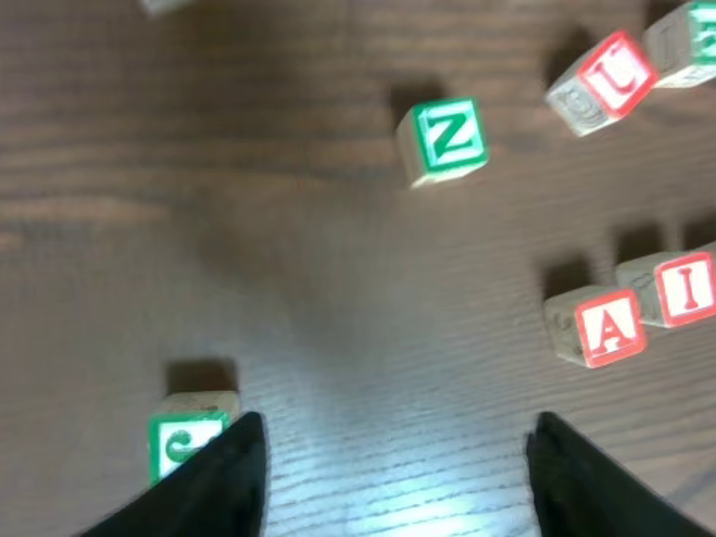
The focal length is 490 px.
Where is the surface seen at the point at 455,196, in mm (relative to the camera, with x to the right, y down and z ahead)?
(48, -35, 232)

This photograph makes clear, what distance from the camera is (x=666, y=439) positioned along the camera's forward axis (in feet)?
0.808

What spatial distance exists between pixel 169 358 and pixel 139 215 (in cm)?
6.3

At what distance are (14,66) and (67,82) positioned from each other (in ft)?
0.068

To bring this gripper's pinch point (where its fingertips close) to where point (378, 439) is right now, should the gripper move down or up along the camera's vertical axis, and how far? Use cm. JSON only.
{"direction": "down", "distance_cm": 4.7}

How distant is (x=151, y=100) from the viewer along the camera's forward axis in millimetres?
216

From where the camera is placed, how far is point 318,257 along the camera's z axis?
0.737 ft

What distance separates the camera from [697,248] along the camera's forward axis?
24.7cm

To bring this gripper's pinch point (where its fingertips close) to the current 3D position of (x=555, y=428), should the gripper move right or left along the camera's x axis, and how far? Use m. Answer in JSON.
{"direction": "right", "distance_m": 0.028}

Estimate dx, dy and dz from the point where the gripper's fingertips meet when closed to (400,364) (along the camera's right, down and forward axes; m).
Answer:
(0.014, 0.012, 0.135)

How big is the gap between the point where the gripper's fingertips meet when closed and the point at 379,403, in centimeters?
13.7

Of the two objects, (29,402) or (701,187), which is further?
(701,187)

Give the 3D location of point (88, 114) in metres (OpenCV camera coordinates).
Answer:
(-0.114, -0.066, 0.214)

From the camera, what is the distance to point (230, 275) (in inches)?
8.67

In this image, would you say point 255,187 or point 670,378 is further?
point 670,378

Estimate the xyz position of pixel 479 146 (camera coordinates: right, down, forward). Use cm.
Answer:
(5.2, -5.1, 20.2)

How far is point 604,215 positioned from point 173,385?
0.223 meters

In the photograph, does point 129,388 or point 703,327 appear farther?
point 703,327

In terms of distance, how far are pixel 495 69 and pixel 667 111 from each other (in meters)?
0.098

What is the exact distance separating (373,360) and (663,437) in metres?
0.164

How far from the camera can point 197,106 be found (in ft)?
0.717

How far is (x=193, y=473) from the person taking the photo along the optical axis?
73mm

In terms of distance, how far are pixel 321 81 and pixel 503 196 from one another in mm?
102

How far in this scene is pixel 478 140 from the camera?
0.662 feet

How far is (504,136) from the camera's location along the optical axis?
234 millimetres
